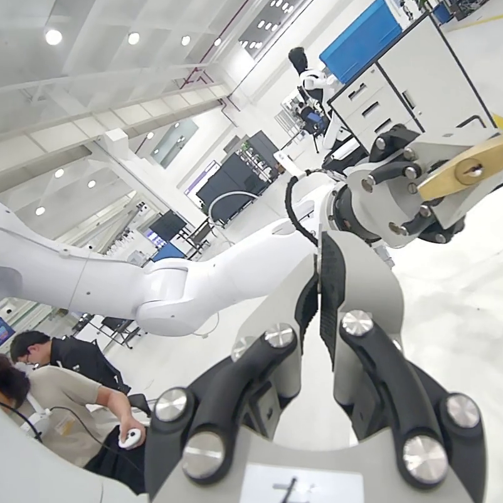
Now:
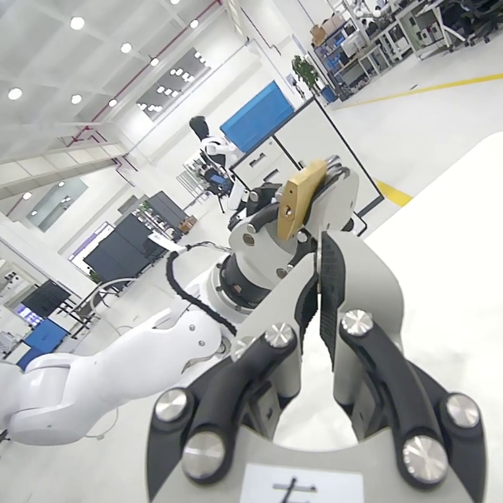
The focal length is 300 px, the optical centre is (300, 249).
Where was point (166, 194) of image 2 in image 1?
[265, 134]
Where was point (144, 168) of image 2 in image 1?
[246, 108]
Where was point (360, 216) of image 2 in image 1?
hidden
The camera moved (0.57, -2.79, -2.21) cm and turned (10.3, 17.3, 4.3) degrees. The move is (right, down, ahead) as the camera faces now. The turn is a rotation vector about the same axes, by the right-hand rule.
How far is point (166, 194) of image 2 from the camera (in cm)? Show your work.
Same point in image 1: (265, 134)
Lens distortion: small
Corrected for the turn = (265, 134) rotated by (-10.3, -17.3, -4.3) degrees = (164, 192)
Parallax in x = 164 - 166 = -2 px, too small to triangulate
Depth ~ 667.3 cm
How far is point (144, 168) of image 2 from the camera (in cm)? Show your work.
Same point in image 1: (246, 108)
Lens distortion: small
Corrected for the turn = (246, 108) rotated by (-10.3, -17.3, -4.3) degrees = (142, 166)
Parallax in x = 142 - 144 = -2 px, too small to triangulate
Depth ~ 666.4 cm
